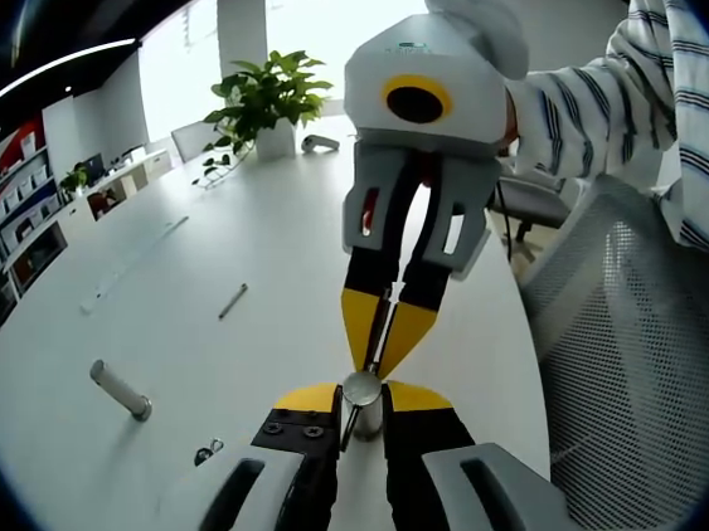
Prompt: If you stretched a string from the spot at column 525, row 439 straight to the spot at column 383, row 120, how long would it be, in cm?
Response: roughly 22.0 cm

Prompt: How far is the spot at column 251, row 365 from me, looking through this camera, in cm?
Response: Looks like 20.4 cm.

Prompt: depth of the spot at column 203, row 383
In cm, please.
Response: 18.7 cm from the camera.

